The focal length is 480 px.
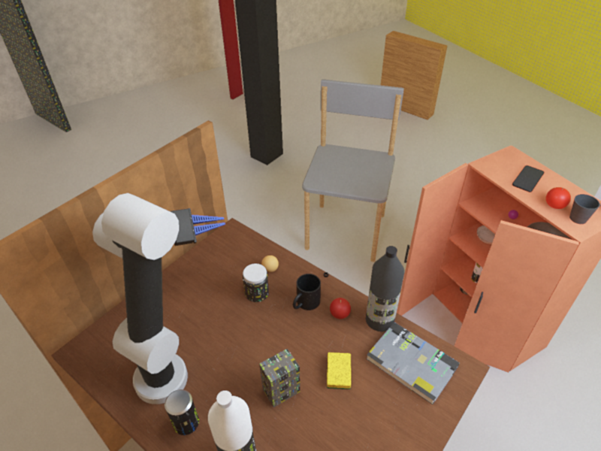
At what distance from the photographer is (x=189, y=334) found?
1.46m

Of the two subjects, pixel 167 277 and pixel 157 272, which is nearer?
pixel 157 272

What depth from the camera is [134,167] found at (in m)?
1.42

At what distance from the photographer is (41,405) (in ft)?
6.96

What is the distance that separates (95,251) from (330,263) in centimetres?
149.5

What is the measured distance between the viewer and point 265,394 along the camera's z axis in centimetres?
131.9

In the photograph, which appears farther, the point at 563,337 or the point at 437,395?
the point at 563,337

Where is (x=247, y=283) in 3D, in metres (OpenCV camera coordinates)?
(-0.163, 0.177, 1.491)

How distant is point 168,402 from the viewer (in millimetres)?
1178

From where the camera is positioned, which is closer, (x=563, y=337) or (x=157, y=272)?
(x=157, y=272)

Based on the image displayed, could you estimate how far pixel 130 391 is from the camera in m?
1.33

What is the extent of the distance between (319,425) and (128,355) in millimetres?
518

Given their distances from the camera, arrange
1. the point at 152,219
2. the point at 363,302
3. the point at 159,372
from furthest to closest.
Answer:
1. the point at 363,302
2. the point at 159,372
3. the point at 152,219

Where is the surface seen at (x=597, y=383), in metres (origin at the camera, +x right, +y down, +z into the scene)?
(1.327, 0.706, 2.164)

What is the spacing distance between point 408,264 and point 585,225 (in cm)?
71.3

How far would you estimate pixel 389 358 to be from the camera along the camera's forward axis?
54.00 inches

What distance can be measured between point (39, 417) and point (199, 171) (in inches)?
53.09

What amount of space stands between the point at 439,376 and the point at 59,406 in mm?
1681

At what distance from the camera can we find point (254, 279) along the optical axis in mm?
1479

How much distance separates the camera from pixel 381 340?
141.5 cm

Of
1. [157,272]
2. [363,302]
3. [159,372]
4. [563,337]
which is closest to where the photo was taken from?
[157,272]

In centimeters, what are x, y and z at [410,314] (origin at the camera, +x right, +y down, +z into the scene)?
(55.6, 45.0, 244.9)

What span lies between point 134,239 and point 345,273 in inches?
70.05
